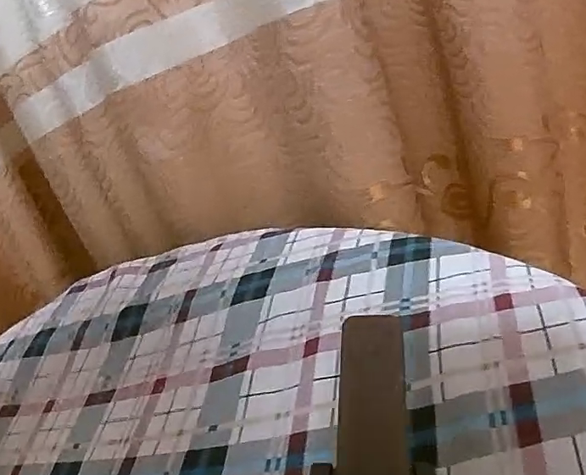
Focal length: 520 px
Let me know whether the spot at pixel (61, 311) is farther from the camera than 30 inches.
Answer: no
Looking at this photo, is the spot at pixel (454, 29) or the spot at pixel (437, 255) farther from where the picture was taken? Answer in a sentence.
Answer: As for the spot at pixel (454, 29) and the spot at pixel (437, 255), the farther away is the spot at pixel (454, 29).
Checking: how far is the spot at pixel (441, 207) from my camera right now (inches)? Answer in a sentence.
Answer: From the look of it, the spot at pixel (441, 207) is 14.3 inches from the camera.
Can you tell how far the spot at pixel (329, 133) is from the camera (inches)? Answer in a sentence.
Answer: Looking through the camera, the spot at pixel (329, 133) is about 12.1 inches away.
Is the spot at pixel (175, 287) more in the foreground than the spot at pixel (174, 226)?
Answer: yes
Measure how far the spot at pixel (437, 255) and the spot at pixel (174, 226) are from each other. (in inches) Answer in a sentence.
Answer: Measured point to point, the spot at pixel (437, 255) and the spot at pixel (174, 226) are 8.6 inches apart.
